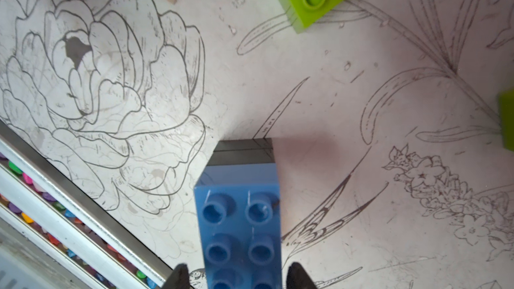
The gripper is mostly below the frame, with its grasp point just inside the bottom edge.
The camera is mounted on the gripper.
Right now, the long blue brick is 2.7 cm from the gripper tips.
